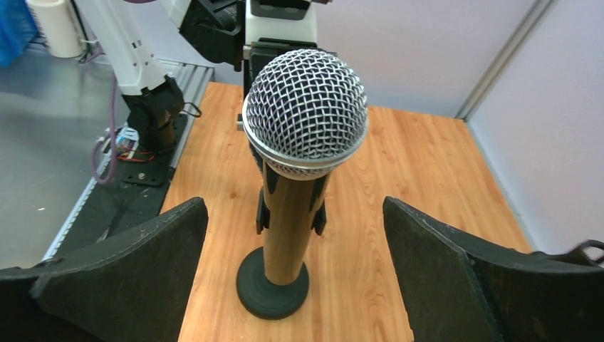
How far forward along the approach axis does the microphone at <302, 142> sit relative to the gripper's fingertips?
0.5 cm
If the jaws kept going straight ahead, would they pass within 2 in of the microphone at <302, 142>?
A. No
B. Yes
B.
